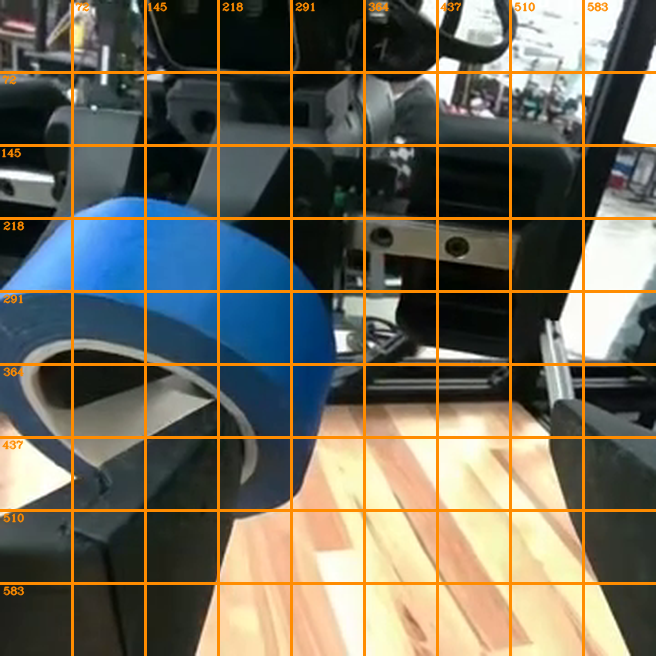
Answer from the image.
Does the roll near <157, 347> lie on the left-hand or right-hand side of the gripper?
Left.
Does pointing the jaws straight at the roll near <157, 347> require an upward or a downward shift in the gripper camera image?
Up.
